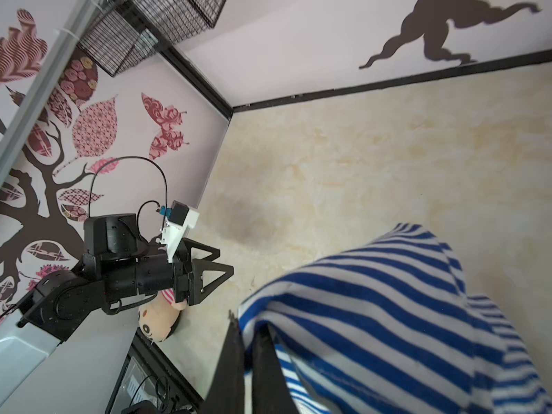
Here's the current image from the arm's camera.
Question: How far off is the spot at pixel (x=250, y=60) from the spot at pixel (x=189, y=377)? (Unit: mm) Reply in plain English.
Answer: The distance separating the spot at pixel (x=189, y=377) and the spot at pixel (x=250, y=60) is roughly 756 mm.

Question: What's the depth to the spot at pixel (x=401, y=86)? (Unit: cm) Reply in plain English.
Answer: From the lens, the spot at pixel (x=401, y=86) is about 50.2 cm away.

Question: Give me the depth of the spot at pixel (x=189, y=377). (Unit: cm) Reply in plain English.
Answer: Seen from the camera, the spot at pixel (x=189, y=377) lies at a depth of 52.7 cm.

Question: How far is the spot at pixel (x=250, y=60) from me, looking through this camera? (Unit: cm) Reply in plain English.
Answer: The spot at pixel (x=250, y=60) lies at roughly 61.2 cm from the camera.

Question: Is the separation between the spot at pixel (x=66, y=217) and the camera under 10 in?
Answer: No

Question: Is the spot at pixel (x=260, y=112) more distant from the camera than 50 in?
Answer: No

